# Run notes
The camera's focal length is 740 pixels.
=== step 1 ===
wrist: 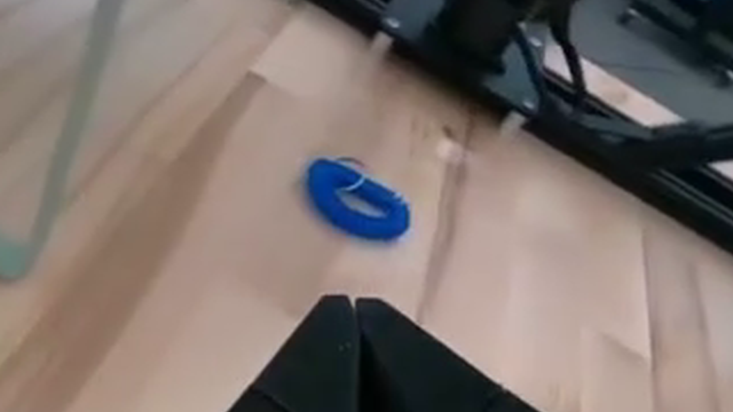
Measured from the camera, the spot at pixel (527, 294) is 16.3 inches away.
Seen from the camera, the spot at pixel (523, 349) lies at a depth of 15.0 inches.
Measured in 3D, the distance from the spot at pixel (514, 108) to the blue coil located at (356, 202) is 7.0 inches.
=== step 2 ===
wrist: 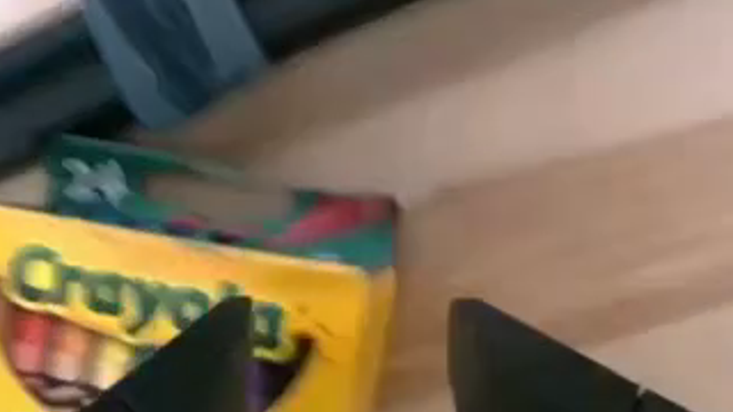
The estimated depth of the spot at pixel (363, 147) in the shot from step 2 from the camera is 5.5 inches.
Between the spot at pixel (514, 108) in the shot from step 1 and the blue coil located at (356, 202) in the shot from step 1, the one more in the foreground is the blue coil located at (356, 202) in the shot from step 1.
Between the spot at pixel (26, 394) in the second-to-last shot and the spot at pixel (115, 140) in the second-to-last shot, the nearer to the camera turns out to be the spot at pixel (26, 394) in the second-to-last shot.
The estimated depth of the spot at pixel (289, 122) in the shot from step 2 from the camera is 5.6 inches.
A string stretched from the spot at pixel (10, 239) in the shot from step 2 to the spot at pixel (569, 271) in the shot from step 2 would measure 3.8 inches.
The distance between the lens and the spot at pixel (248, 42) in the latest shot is 4.8 inches.
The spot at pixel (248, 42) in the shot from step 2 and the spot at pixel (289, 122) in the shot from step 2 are 0.9 inches apart.
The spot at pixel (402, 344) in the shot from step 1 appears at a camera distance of 3.5 inches.
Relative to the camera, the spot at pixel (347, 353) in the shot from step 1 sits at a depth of 3.3 inches.
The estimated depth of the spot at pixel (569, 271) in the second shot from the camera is 5.2 inches.
